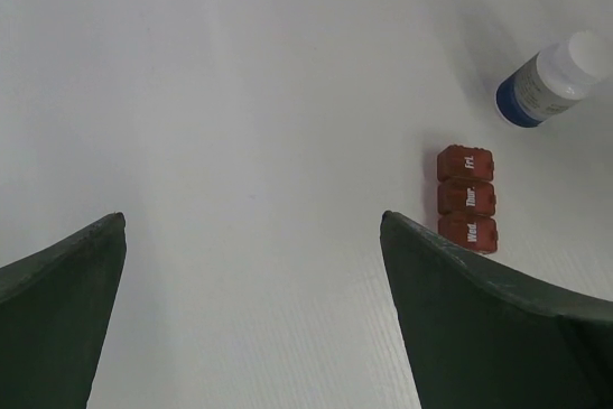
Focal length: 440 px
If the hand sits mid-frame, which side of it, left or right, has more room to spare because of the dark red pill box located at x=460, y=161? left
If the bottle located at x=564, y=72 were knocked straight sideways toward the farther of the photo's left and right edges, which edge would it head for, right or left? left
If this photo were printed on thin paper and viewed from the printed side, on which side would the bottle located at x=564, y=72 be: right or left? right
